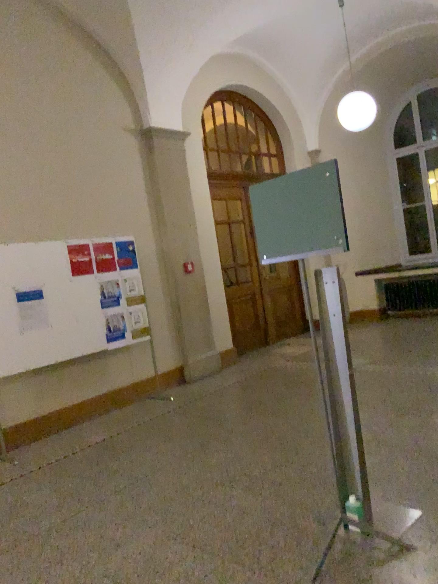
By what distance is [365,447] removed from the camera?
3.46m

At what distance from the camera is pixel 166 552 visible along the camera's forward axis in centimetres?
255

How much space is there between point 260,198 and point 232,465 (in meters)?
2.07

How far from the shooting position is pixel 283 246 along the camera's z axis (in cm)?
232

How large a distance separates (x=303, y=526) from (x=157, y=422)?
8.25 feet

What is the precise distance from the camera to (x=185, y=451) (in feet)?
12.9

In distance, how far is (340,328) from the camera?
8.28 feet

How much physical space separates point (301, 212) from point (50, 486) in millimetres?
2815

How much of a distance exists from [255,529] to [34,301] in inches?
120

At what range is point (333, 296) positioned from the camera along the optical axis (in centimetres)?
244

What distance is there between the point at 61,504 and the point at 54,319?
1976mm

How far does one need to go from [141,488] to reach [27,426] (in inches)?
79.1

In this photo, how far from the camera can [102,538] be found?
2.77 m

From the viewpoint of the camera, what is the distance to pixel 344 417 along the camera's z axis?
97.9 inches

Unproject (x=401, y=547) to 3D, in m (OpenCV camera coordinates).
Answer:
(0.87, 1.24, 2.30)

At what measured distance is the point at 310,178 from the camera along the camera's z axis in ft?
7.16

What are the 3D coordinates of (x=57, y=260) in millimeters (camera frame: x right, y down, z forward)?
(-1612, -256, 4871)

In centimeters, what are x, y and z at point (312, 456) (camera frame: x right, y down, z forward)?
(68, 122, 349)
